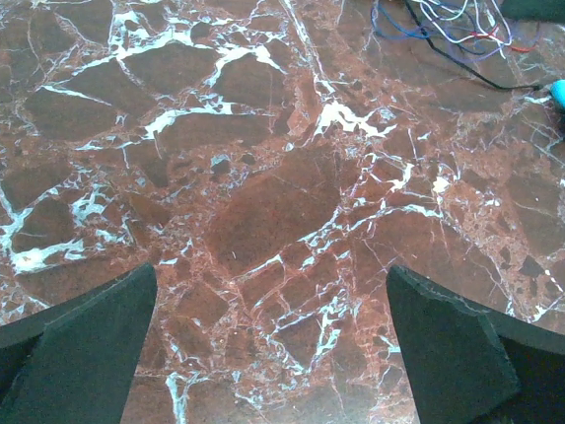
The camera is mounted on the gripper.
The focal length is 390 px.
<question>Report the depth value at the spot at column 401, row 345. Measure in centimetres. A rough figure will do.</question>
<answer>13 cm</answer>
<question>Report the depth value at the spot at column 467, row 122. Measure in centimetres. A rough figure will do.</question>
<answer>45 cm</answer>
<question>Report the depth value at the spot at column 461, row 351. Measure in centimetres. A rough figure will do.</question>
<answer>9 cm</answer>
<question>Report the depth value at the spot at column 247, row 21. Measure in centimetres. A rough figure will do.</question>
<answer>41 cm</answer>
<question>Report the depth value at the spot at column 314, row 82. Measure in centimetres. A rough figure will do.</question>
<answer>41 cm</answer>
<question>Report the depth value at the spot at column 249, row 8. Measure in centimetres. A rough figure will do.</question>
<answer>41 cm</answer>
